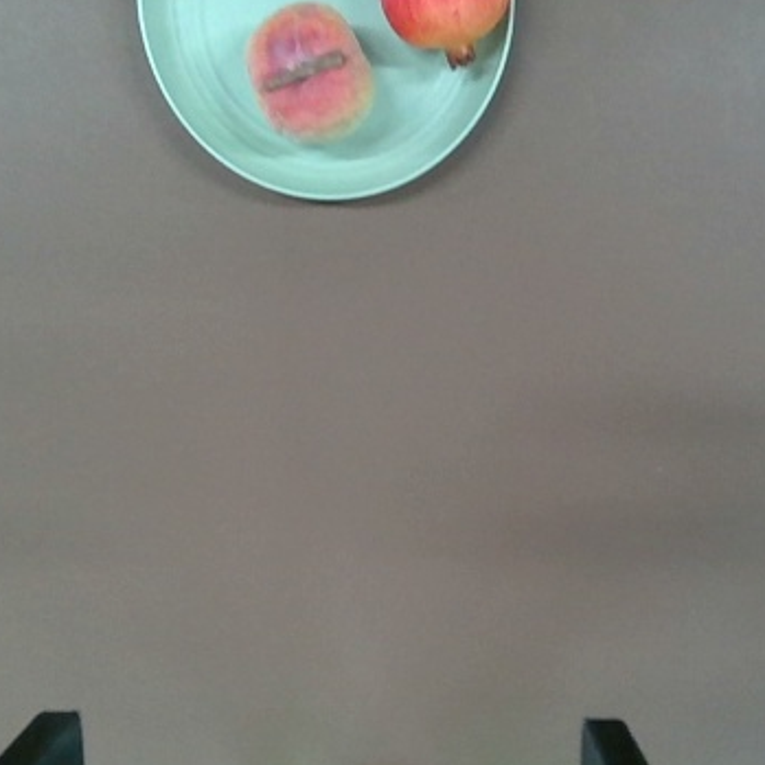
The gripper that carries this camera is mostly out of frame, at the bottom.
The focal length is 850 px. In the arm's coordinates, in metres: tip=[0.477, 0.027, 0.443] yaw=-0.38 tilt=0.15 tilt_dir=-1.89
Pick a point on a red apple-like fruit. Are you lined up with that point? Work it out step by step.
Red apple-like fruit: at (310, 69)
Going straight down, the gripper lands at: (366, 343)
Gap right in the picture: about -0.027 m
Gap up in the picture: about 0.169 m
Picture right, in the arm's axes = (cos(yaw), sin(yaw)) = (cos(-0.38), sin(-0.38)) = (0.929, -0.371)
Picture up, in the arm's axes = (-sin(yaw), cos(yaw)) = (0.371, 0.929)
Move = gap right * picture right + gap up * picture up = -0.027 * (0.929, -0.371) + 0.169 * (0.371, 0.929) = (0.038, 0.167) m
New position = tip + move = (0.477, 0.027) + (0.038, 0.167) = (0.515, 0.194) m
Length of the move = sqrt(0.038^2 + 0.167^2) = 0.171 m
Lined up (within 0.02 m)? 0.171 >= 0.02, so no
